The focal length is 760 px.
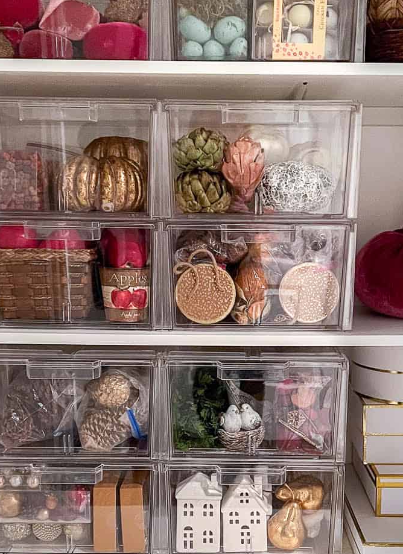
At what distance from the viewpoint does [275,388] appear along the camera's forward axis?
4.27 feet

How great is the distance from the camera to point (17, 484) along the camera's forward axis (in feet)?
4.34

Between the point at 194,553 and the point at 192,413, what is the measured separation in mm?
259

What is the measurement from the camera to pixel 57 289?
1271 mm

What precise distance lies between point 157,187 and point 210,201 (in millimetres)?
90

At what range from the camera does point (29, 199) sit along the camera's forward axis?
126cm

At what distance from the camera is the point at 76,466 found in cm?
132

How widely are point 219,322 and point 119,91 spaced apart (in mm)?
436

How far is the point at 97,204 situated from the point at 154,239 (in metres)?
0.11

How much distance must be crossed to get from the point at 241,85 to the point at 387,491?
75 cm

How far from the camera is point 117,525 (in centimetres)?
132

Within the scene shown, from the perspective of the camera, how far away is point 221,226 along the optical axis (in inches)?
49.3

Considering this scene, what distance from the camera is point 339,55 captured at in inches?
47.3

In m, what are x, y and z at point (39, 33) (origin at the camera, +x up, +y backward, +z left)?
(0.37, -1.20, 0.24)

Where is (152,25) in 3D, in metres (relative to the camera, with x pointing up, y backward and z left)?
(0.38, -1.20, 0.07)

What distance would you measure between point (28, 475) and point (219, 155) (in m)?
0.64

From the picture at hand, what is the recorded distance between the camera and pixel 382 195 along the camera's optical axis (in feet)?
5.08

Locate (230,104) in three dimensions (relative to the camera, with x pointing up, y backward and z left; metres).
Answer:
(0.27, -1.23, -0.05)
